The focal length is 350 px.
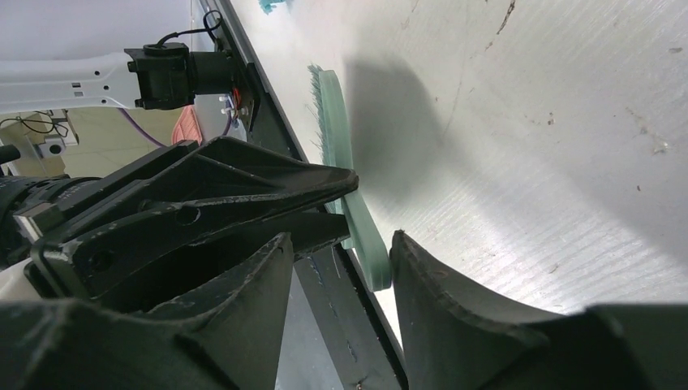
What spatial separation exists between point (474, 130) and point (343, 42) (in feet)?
0.483

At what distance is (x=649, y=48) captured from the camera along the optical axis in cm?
12.6

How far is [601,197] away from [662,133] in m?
0.032

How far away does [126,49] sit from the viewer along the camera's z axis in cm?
45.4

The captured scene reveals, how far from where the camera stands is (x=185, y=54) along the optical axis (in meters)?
0.486

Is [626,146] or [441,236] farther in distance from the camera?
[441,236]

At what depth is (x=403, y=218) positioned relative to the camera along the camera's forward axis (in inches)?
10.38

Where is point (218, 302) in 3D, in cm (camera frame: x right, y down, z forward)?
(-2.7, 2.4, 7.5)

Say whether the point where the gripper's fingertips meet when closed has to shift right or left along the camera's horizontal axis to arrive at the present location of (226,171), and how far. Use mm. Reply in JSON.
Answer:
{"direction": "left", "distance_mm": 55}

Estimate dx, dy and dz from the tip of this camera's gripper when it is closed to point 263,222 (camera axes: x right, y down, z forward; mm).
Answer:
(-34, -5, 11)

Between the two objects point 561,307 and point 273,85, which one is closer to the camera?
point 561,307

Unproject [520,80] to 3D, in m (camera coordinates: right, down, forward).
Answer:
(0.088, -0.056, 0.169)

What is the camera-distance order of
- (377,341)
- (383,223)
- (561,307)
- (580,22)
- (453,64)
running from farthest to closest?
1. (377,341)
2. (383,223)
3. (453,64)
4. (561,307)
5. (580,22)

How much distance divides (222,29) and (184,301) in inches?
21.99

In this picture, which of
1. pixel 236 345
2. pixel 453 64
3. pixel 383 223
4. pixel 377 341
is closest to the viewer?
pixel 236 345

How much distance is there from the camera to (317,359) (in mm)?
482

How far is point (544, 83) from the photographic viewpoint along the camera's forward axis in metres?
0.160

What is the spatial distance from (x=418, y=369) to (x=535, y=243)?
11.7 centimetres

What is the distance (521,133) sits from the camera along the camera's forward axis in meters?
0.174

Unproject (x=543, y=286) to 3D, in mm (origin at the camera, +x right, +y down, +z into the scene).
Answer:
(105, 48, 178)

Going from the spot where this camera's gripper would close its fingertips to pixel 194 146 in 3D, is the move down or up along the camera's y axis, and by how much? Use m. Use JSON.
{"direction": "up", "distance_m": 0.044}

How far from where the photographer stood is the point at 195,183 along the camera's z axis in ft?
0.559

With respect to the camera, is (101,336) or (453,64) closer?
(101,336)

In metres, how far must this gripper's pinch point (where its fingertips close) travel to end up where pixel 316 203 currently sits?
0.027

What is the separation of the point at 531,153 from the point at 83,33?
0.817m

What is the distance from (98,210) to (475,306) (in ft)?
0.450

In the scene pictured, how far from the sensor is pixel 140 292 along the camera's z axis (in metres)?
0.150
